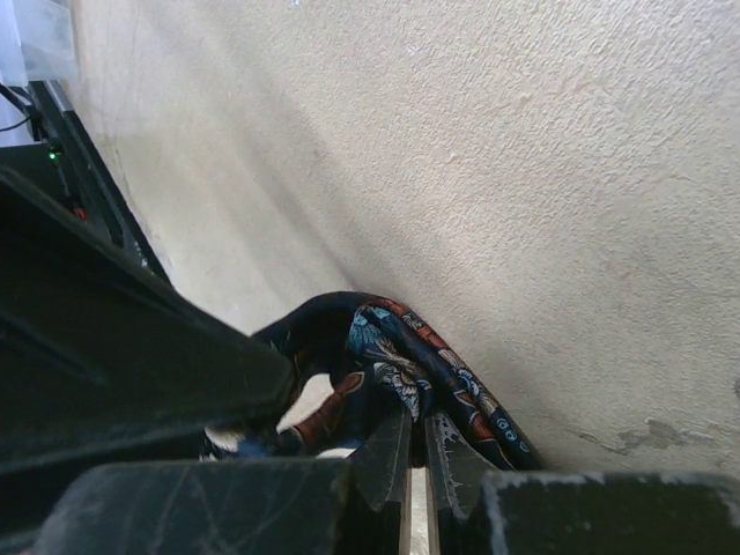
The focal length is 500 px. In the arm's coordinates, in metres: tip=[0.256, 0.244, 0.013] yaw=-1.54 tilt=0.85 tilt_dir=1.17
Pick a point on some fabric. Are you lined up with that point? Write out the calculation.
Fabric: at (353, 335)
Where the gripper would land if lowered straight down: (444, 393)
Offset right in the picture: about -0.017 m
Offset up in the picture: about 0.021 m
Picture right, in the arm's axes = (cos(yaw), sin(yaw)) = (cos(-1.54), sin(-1.54)) = (0.031, -1.000)
Picture up, in the arm's axes = (-sin(yaw), cos(yaw)) = (1.000, 0.031)
Move = offset right * picture right + offset up * picture up = -0.017 * (0.031, -1.000) + 0.021 * (1.000, 0.031) = (0.020, 0.018) m
Goal = tip + move = (0.256, 0.244) + (0.020, 0.018) = (0.276, 0.262) m
Length of the move = sqrt(0.020^2 + 0.018^2) = 0.027 m
Lined up (within 0.02 m)? 0.027 >= 0.02, so no
